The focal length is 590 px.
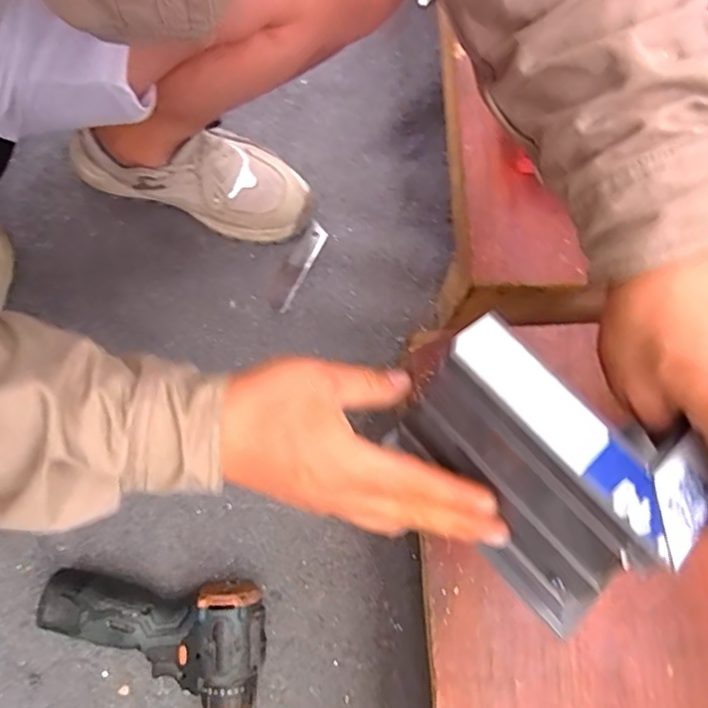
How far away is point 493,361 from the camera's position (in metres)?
0.270

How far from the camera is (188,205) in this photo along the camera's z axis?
0.619 metres

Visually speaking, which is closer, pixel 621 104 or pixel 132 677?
pixel 621 104

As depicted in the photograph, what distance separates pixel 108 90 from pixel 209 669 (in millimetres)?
459

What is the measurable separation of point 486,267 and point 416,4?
0.458 m

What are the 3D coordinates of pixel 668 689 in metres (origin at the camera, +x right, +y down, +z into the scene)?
(0.215, 0.229, 0.401)

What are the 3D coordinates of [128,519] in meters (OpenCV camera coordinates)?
(-0.222, 0.163, 0.579)

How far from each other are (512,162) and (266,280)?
0.914ft

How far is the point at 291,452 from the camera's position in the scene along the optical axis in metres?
0.292

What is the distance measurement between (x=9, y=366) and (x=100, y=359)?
0.140 ft

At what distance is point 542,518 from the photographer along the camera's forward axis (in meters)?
0.291

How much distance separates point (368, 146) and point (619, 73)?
468 mm

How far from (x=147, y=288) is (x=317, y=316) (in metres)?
0.184

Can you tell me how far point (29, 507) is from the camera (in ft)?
0.962

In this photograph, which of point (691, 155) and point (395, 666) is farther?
point (395, 666)

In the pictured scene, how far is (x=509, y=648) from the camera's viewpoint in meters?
0.407

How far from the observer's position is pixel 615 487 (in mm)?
249

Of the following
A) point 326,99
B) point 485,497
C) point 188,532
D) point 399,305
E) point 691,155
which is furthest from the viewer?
point 326,99

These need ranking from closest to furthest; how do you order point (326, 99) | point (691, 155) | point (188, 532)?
point (691, 155), point (188, 532), point (326, 99)

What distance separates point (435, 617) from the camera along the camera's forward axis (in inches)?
16.20

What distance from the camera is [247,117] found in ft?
2.265

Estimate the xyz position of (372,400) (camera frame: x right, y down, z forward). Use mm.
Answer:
(10, 26, 324)
